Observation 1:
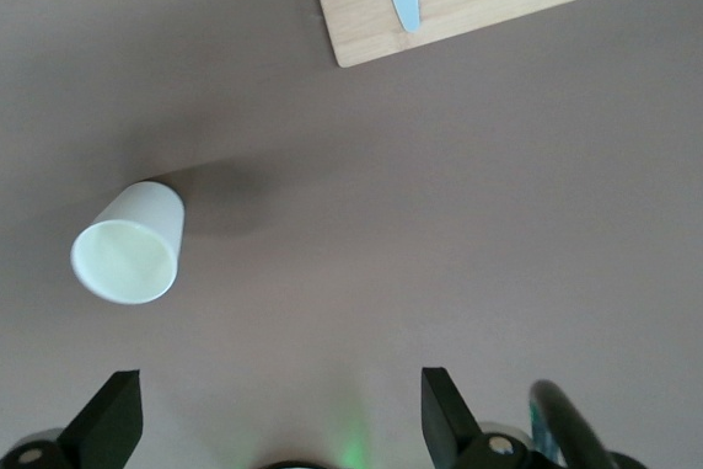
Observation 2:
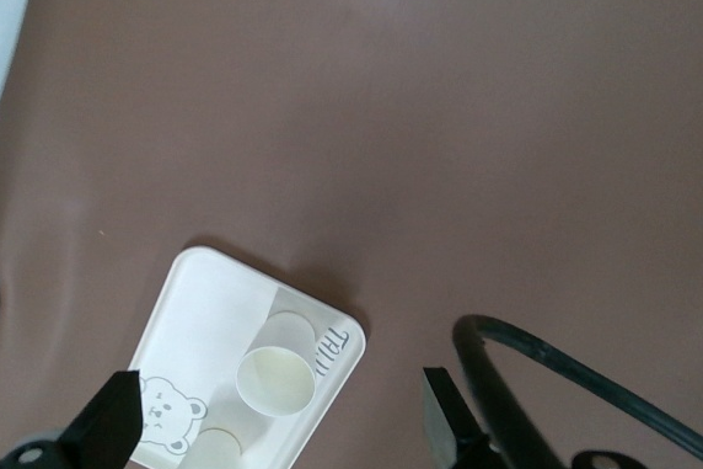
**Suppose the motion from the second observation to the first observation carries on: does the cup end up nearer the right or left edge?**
Left.

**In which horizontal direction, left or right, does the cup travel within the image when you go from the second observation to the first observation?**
Left.

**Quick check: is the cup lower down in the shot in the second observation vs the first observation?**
Yes.

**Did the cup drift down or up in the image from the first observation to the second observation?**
Down.

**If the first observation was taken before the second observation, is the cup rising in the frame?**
No.

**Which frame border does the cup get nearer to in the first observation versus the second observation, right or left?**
Left.

